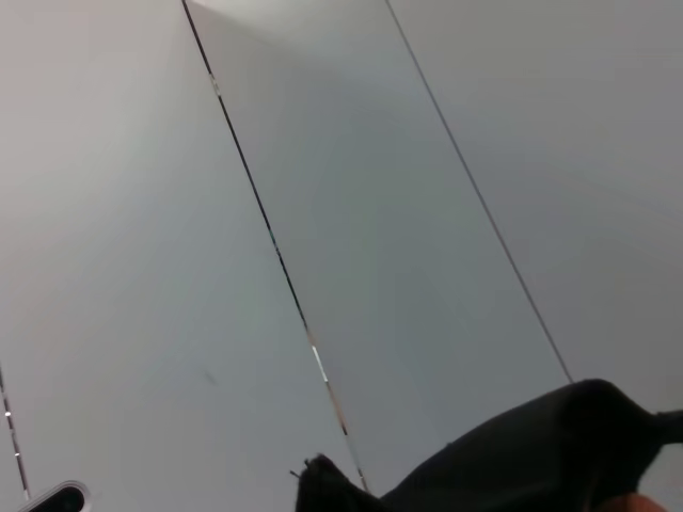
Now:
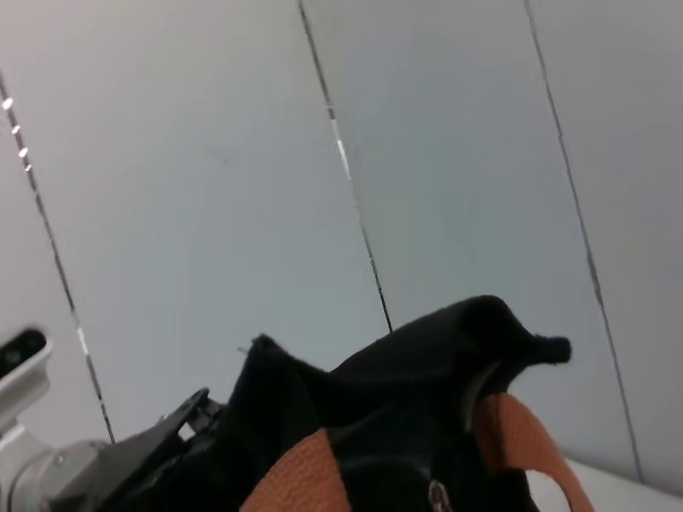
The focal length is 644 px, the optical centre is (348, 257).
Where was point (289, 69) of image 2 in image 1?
[267, 296]
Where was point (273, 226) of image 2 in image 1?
[259, 449]
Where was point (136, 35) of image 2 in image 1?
[123, 275]
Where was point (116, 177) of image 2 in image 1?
[98, 410]
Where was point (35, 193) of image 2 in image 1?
[12, 430]
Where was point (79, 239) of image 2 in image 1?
[55, 479]
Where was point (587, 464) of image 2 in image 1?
out of view
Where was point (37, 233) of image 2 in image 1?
[12, 475]
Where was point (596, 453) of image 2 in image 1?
out of view
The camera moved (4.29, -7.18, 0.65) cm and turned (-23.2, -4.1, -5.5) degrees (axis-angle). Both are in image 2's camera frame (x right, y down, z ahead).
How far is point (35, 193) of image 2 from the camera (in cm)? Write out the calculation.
Same point in image 1: (12, 430)
Lens distortion: small
With the camera's turn undone = (12, 430) rotated by (23.2, 4.1, 5.5) degrees = (71, 134)
Disparity in y = 134 − 193 = -59 px
Pixels from centre = 134 − 257 = -123 px
Depth = (focal length × move down − pixels from centre × move ahead) ÷ disparity = (644 × (-7.18) − (-123) × 0.65) ÷ (-59) = (-4623.92 − (-79.95)) ÷ (-59) = -4543.97 ÷ (-59) = 77.0 cm
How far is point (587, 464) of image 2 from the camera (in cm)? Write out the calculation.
Same point in image 1: out of view, so can't triangulate
Depth ≈ 67.1 cm
